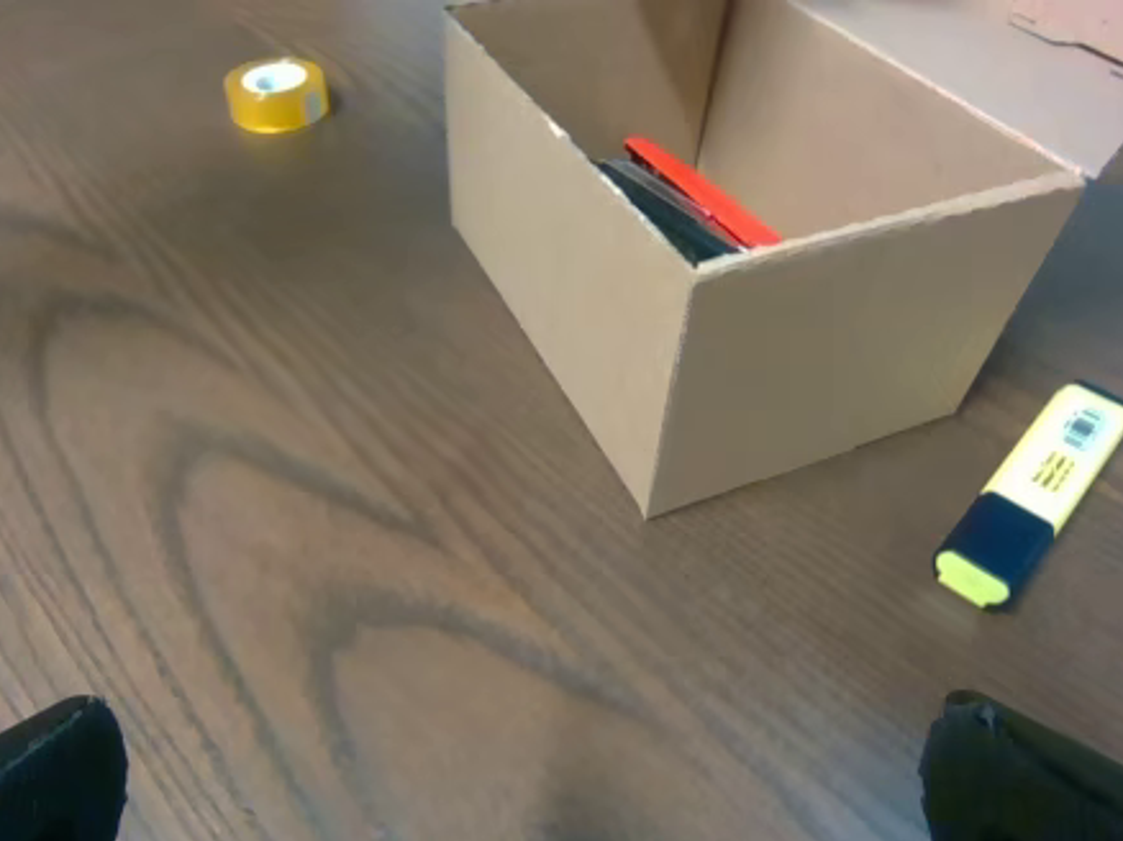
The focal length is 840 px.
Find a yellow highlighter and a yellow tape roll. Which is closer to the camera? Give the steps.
Yellow highlighter: at (996, 547), depth: about 25.4 cm
Yellow tape roll: at (273, 88), depth: about 45.0 cm
Depths: 25.4 < 45.0
Answer: yellow highlighter
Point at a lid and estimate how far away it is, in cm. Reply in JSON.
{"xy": [1060, 73], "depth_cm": 33.0}
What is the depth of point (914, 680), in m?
0.241
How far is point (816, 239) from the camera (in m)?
0.218
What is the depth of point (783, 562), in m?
0.268
